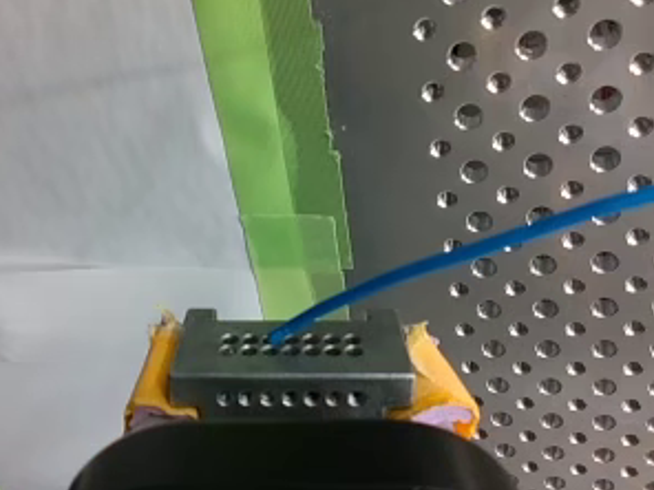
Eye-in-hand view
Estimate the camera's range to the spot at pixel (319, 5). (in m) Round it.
0.21 m

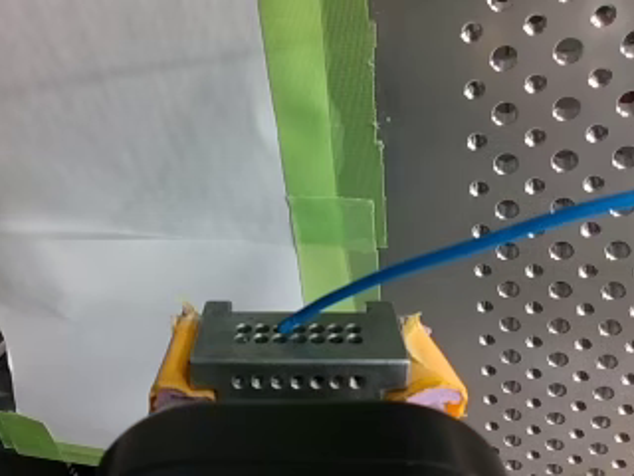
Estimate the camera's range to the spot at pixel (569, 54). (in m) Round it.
0.21 m

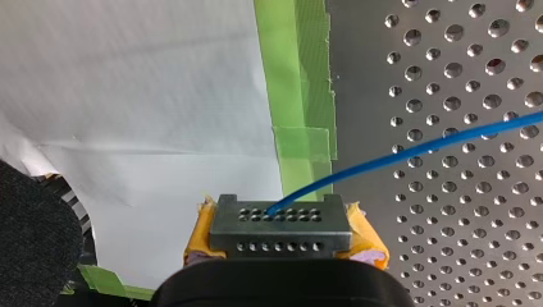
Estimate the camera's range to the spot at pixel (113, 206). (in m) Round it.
0.42 m

